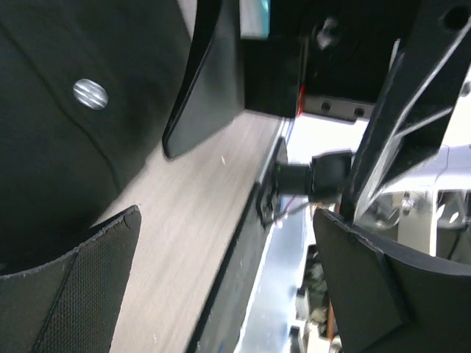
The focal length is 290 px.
In this picture, how far from the camera is the black cloth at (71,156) (inches)?

approx. 6.1 inches

With a tolerance of 2 inches, is the gripper pointed at the black cloth? Yes or no?

no

